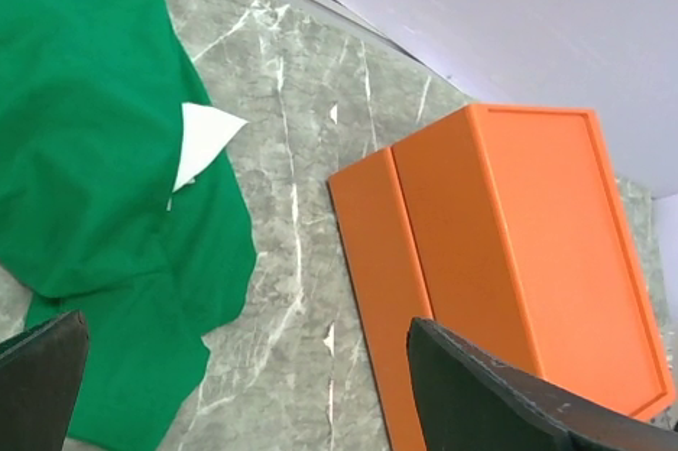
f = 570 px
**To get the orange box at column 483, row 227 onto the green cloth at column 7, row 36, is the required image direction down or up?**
Up.

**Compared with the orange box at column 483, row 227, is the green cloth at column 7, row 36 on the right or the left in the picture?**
Left.

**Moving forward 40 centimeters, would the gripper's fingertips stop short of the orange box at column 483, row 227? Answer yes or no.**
No.

